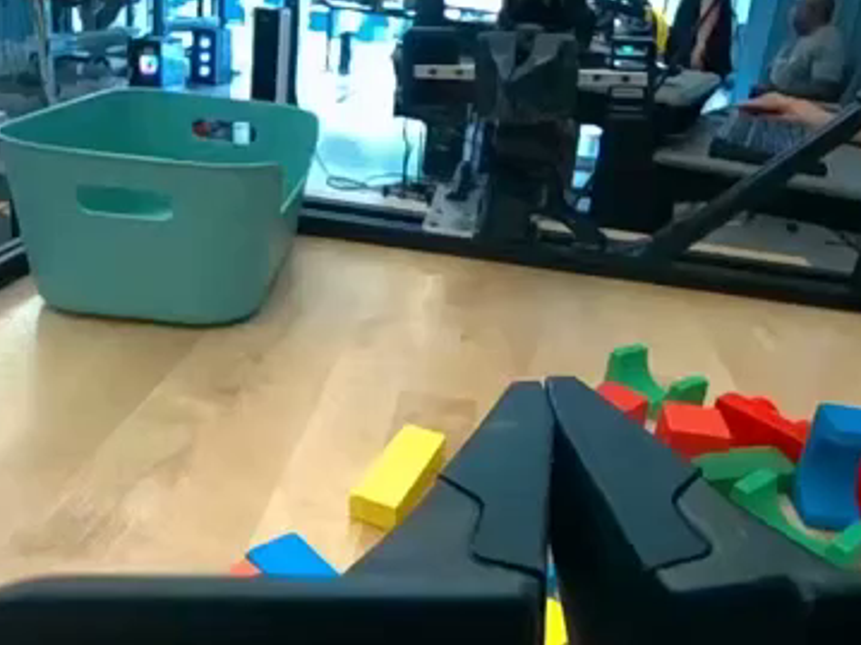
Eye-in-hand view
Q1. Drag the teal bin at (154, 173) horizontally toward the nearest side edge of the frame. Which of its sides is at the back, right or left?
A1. right

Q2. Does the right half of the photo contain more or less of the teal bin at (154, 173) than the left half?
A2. less

